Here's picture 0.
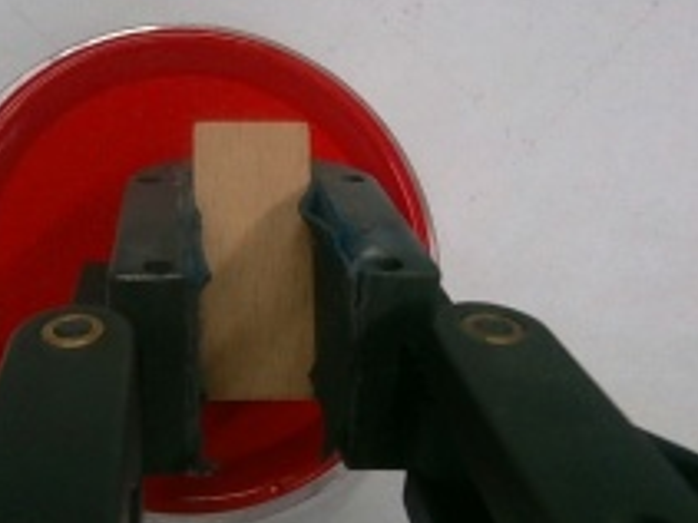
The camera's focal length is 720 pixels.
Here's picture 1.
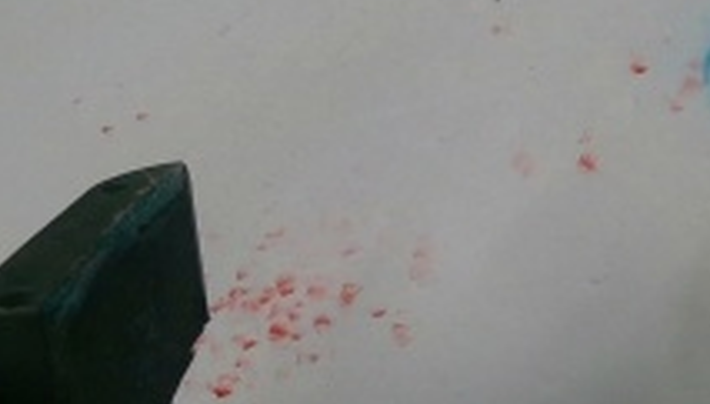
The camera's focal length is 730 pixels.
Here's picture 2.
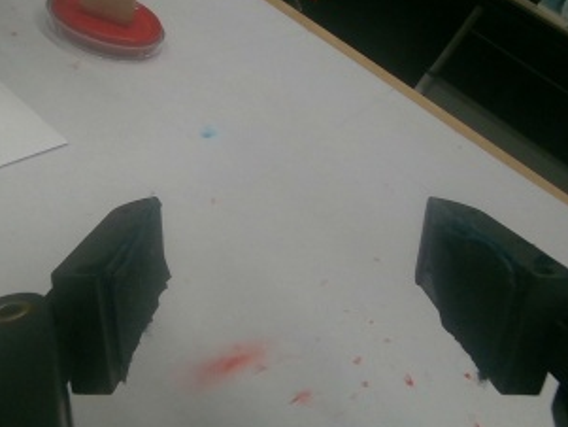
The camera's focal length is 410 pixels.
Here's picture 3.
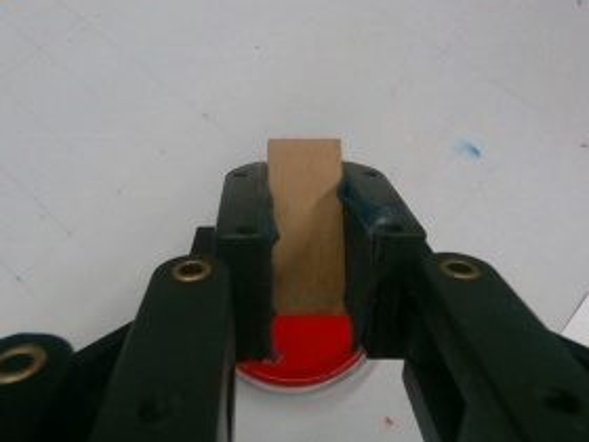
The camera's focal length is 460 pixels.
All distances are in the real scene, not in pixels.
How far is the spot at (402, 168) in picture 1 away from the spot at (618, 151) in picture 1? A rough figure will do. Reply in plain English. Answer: Approximately 5 cm.
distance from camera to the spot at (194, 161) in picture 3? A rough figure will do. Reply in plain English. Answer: That's 23 cm.
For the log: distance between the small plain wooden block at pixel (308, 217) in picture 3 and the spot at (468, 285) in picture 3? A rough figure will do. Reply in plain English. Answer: They're about 4 cm apart.
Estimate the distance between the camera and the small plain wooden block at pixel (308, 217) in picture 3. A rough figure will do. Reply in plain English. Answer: Around 10 cm.
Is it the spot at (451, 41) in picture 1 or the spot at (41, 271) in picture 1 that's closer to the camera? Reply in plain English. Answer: The nearer one is the spot at (41, 271) in picture 1.
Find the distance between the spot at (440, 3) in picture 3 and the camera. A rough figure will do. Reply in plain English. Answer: 28 cm or so.
